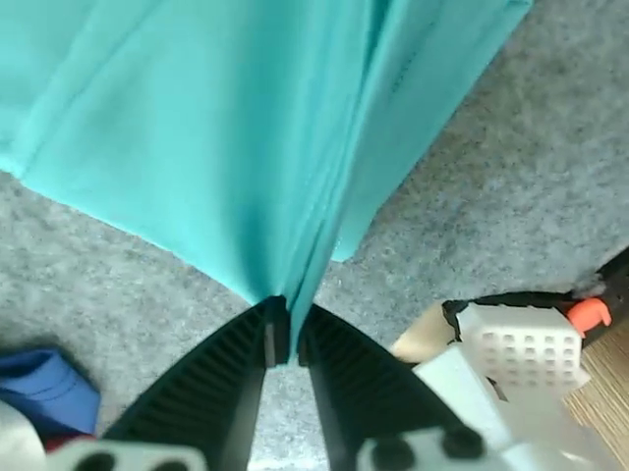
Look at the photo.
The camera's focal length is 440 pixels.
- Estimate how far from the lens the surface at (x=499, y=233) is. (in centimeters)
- Roughly 19.1 centimeters.
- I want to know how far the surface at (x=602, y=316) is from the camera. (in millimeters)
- Roughly 221 millimeters.
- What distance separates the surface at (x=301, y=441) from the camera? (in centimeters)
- Roughly 24.6 centimeters.
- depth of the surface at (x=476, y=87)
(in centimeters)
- Roughly 15.3 centimeters.
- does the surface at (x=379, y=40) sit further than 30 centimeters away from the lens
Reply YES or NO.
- NO.
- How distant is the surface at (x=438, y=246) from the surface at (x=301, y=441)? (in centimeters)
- Roughly 13.7 centimeters.
